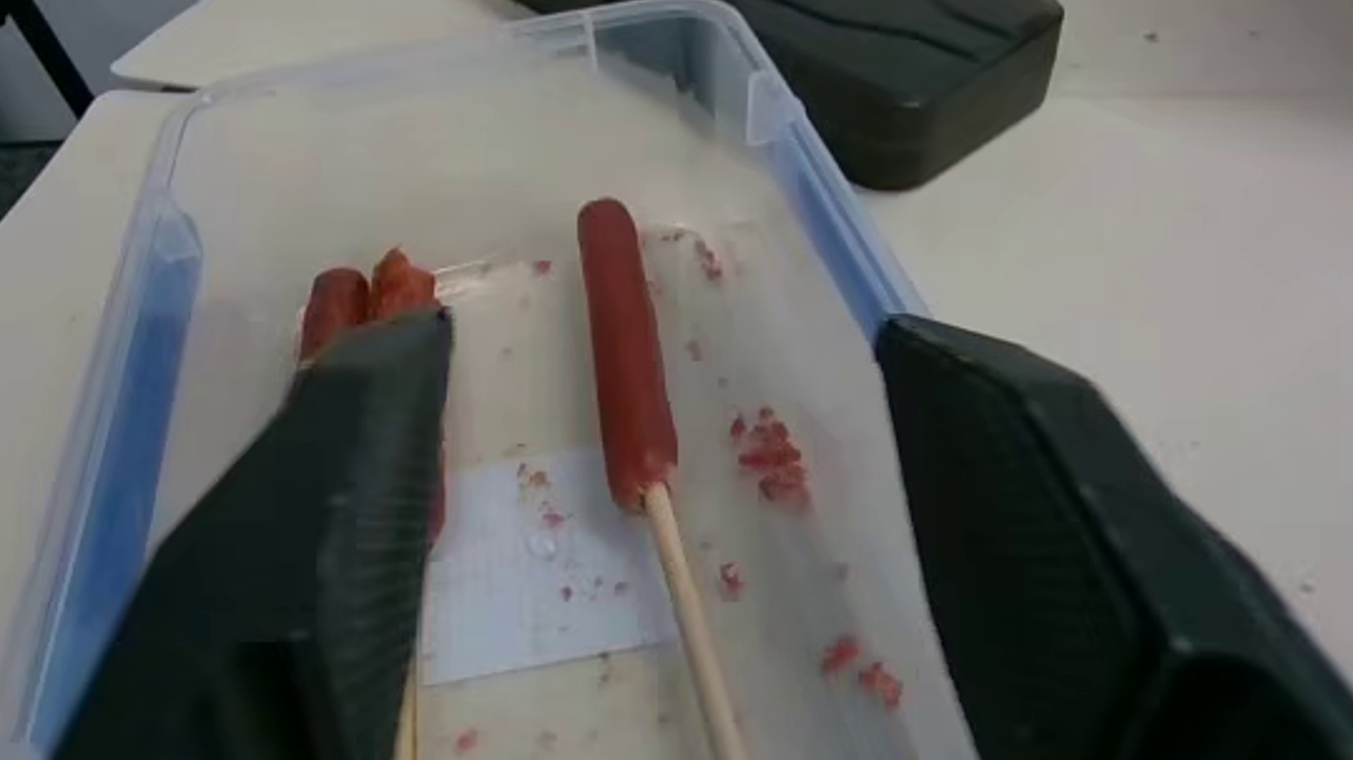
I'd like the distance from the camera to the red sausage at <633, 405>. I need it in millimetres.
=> 210 millimeters.
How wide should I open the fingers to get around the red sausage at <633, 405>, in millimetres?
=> 15 millimeters.
